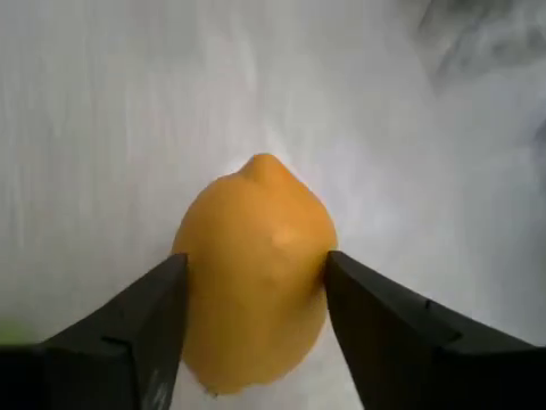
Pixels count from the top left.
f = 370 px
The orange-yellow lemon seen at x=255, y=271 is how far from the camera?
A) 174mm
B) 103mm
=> B) 103mm
